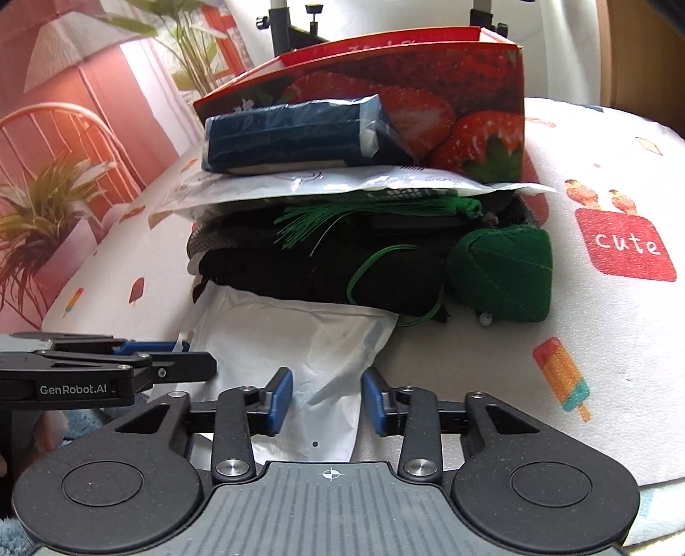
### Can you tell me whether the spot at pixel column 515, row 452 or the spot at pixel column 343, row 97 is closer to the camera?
The spot at pixel column 515, row 452

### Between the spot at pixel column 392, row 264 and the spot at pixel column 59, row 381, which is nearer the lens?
The spot at pixel column 59, row 381

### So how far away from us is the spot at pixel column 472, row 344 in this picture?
169 mm

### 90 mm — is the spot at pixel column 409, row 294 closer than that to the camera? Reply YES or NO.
NO

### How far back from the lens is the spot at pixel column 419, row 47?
170 mm

